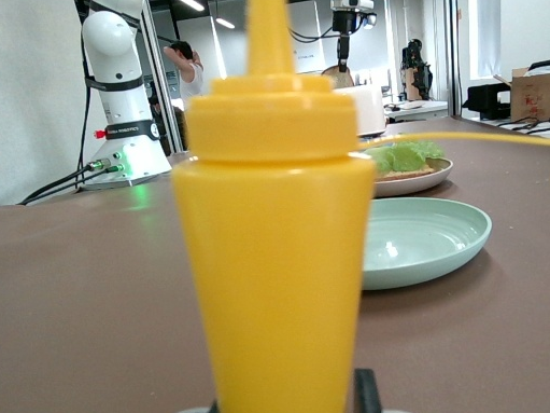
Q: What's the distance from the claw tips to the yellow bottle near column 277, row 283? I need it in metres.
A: 0.102
